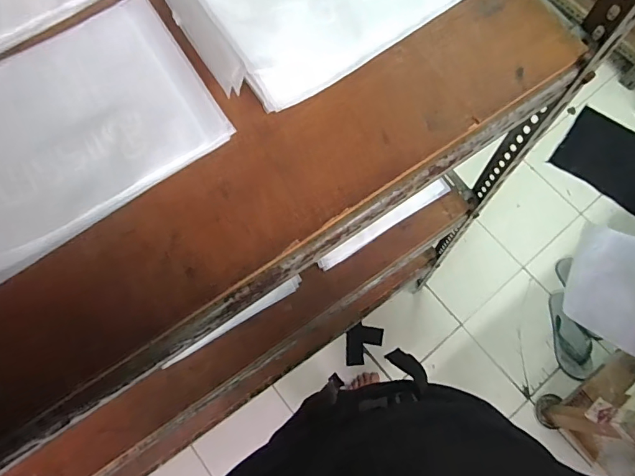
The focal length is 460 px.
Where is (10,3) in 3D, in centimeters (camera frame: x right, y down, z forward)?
(-28.7, -22.0, 44.8)

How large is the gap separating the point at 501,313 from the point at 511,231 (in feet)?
0.98

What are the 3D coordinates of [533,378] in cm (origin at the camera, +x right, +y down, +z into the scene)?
(70.5, 45.7, 146.0)

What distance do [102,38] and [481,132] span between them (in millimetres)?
352

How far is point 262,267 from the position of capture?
0.36 meters

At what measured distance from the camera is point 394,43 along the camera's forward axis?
1.344 feet

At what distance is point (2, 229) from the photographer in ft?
1.23

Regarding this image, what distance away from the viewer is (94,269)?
0.37m

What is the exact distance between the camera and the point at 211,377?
0.74 meters

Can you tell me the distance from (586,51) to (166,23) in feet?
1.25

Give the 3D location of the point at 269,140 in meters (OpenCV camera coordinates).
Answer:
(-0.040, -0.082, 0.392)

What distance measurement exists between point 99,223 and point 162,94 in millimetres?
122

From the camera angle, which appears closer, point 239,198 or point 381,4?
point 239,198

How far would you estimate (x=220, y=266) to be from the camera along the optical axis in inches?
14.23

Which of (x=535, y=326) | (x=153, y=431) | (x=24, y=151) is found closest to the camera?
(x=24, y=151)

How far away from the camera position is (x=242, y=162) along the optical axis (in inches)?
15.21

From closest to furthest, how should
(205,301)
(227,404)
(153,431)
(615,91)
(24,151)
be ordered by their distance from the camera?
(205,301) < (24,151) < (153,431) < (227,404) < (615,91)

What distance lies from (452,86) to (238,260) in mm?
237

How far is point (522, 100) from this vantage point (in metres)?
0.39

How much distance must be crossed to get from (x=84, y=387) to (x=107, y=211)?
13.5 centimetres

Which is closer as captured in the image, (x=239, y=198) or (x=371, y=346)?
(x=239, y=198)

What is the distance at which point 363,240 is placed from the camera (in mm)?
754

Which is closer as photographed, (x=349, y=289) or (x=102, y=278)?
(x=102, y=278)
